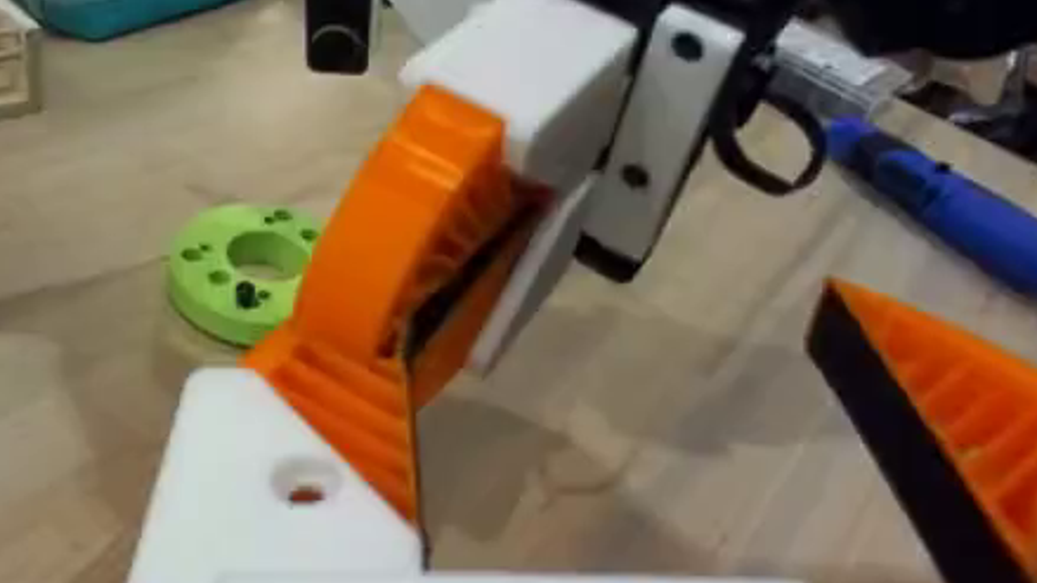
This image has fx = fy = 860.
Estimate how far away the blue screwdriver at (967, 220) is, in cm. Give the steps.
Physical size ≈ 4.6 cm
Edge pixels: (952, 246), (986, 190)
Size in pixels = √((986 − 952)² + (246 − 190)²) = 66 px
Distance from the camera = focal length × physical size / size in pixels = 860 × 4.6 / 66 = 59.9 cm
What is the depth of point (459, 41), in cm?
17.9
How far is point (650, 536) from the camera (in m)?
0.36
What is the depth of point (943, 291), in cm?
58.4
